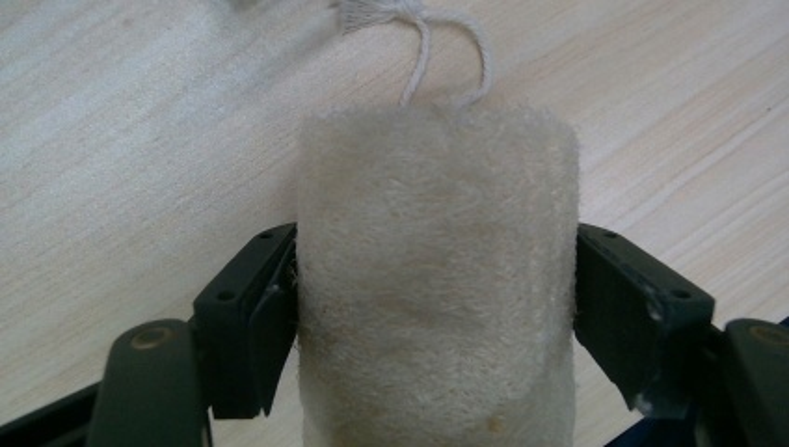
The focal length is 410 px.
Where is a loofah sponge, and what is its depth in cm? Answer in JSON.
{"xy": [440, 187], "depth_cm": 7.0}
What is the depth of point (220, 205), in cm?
11.3
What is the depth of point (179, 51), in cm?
10.1
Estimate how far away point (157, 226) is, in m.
0.111
